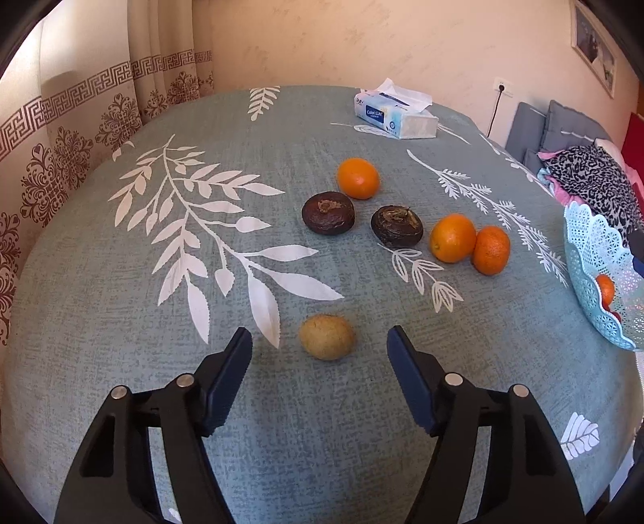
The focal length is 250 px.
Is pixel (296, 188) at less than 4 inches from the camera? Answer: No
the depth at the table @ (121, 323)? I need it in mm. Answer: Approximately 129 millimetres
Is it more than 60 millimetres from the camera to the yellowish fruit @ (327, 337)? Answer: Yes
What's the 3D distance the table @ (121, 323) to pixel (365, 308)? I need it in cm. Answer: Approximately 17.0 centimetres
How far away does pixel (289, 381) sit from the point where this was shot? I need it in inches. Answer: Approximately 4.7 inches
